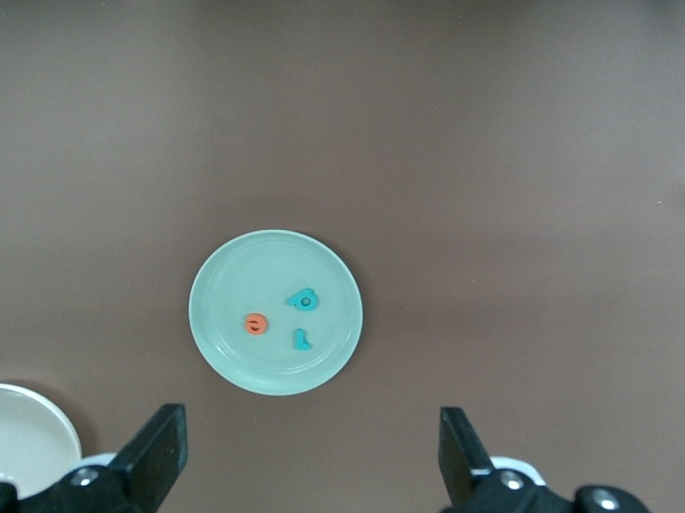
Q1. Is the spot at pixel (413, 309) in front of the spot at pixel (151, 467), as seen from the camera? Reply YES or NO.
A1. NO

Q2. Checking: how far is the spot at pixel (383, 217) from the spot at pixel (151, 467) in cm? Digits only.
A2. 40.5

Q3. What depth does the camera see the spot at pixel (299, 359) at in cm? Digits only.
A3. 53.1

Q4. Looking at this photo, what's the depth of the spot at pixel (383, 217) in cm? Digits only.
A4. 50.0

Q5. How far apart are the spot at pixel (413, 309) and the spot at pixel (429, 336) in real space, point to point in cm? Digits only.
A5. 4.0

